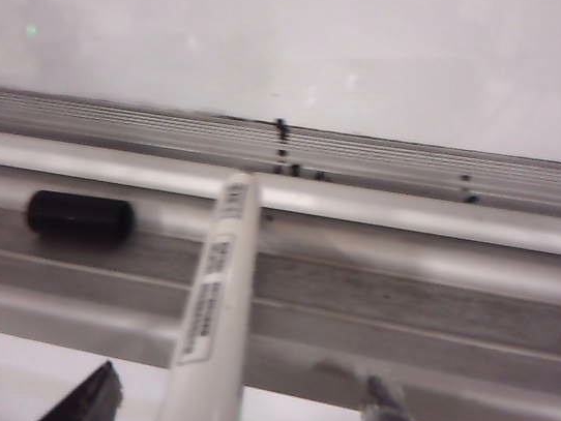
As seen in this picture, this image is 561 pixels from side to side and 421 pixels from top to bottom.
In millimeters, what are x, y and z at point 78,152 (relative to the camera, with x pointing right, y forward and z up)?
(-77, 180, 22)

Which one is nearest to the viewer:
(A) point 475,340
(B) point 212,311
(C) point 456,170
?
(B) point 212,311

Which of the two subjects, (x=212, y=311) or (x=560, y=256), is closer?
(x=212, y=311)

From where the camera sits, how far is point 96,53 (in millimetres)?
162

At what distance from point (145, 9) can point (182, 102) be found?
0.032m

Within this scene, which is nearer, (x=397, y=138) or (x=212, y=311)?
(x=212, y=311)

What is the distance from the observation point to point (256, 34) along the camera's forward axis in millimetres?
148

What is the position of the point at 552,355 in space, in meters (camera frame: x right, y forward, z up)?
(0.076, 0.133, -0.040)

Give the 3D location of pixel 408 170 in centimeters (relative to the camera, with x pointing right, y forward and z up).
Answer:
(4.3, 15.9, 1.4)

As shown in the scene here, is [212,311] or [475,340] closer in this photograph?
[212,311]

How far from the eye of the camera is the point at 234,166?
17.0 cm

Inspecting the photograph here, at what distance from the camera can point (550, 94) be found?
0.141 m

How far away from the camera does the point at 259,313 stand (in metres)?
0.138

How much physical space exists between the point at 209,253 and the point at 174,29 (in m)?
0.076

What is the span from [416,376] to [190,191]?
100 mm

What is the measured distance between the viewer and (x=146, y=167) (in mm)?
176

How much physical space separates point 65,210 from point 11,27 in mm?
66

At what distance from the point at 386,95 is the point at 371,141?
1.6 cm

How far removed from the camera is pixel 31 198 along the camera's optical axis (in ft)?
0.549

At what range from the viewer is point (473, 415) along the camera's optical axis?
0.116 metres

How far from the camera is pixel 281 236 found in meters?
0.167

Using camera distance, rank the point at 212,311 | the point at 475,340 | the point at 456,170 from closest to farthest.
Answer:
the point at 212,311 < the point at 475,340 < the point at 456,170

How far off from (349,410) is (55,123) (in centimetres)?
14.3
